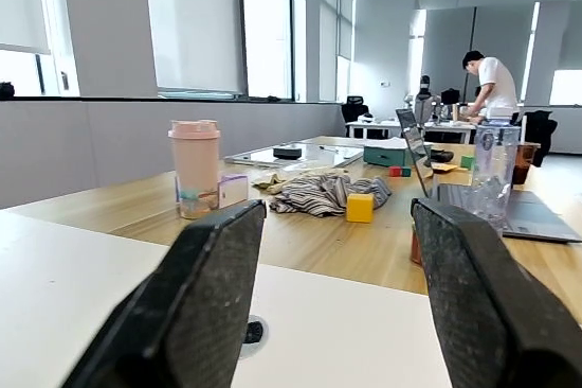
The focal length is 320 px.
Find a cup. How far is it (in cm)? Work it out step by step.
Position in the image: (194, 137)
Opposite edges: (176, 170), (217, 170)
Span in the image = 217 − 176 = 41 px
Actual span ≈ 7.4 cm
Depth = focal length × actual span / span in the image = 320 × 7.4 / 41 = 57.8 cm
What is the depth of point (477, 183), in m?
0.50
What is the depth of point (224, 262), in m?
0.07
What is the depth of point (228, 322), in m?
0.07
